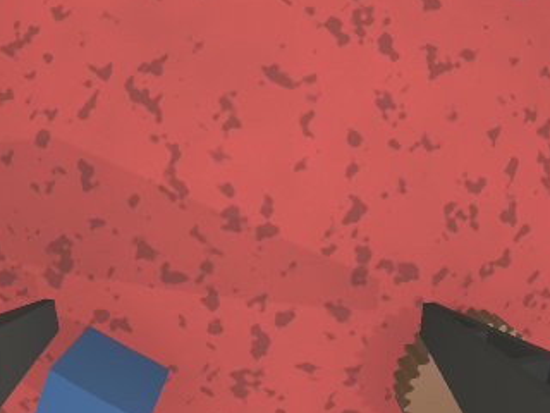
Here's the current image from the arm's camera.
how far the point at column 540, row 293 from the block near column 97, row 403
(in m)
~0.138 m
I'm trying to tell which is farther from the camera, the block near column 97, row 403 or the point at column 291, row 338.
The point at column 291, row 338
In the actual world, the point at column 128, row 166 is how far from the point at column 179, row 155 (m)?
~0.015 m
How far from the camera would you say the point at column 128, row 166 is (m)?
~0.112 m
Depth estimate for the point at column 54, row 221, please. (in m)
~0.114 m
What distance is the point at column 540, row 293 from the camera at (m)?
~0.121 m
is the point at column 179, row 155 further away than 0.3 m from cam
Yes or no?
No
